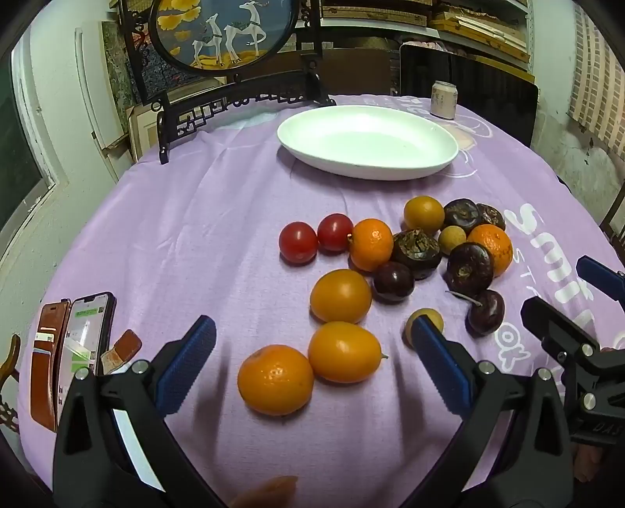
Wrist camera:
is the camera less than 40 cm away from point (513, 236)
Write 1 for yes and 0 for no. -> 1
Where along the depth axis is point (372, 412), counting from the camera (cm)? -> Roughly 11.0 cm from the viewpoint.
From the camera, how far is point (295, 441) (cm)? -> It's roughly 10.1 cm from the lens.
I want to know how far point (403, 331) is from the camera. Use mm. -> Its depth is about 144 mm.
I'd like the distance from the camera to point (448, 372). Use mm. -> 68 mm from the camera.
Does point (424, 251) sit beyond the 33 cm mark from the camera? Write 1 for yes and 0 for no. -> 0
